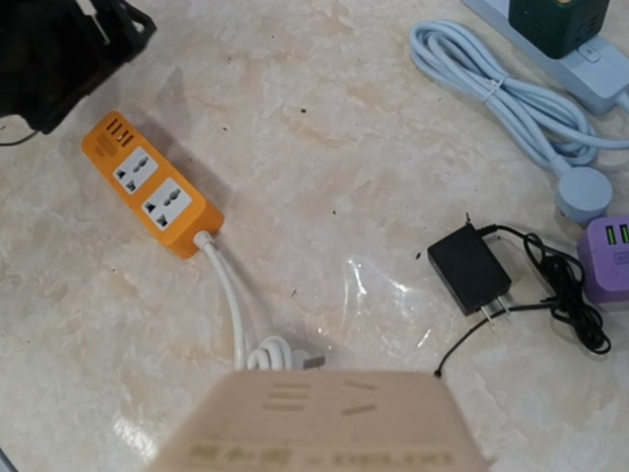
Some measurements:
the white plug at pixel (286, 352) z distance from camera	351 mm
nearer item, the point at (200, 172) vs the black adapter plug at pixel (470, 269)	the black adapter plug at pixel (470, 269)
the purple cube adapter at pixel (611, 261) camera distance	297 mm
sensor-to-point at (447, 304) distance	345 mm
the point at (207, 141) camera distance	448 mm
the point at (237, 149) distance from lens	436 mm
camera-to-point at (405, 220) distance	374 mm
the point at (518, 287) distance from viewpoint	336 mm
